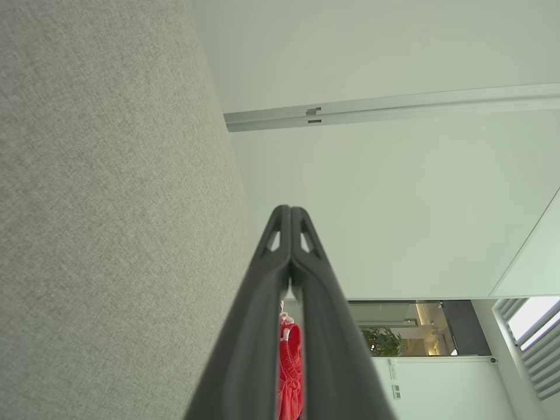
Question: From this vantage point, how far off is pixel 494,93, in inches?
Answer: Estimated at 25.0 inches.

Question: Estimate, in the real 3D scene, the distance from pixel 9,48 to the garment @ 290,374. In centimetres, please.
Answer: Somewhere around 54.1 centimetres.

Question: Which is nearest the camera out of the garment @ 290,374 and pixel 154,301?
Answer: Pretty sure it's pixel 154,301.

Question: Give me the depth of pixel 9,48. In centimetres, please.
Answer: Roughly 11.1 centimetres from the viewpoint.

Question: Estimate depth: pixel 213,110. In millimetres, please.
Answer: Its depth is about 338 millimetres.

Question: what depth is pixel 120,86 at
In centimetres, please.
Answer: Estimated at 17.6 centimetres.

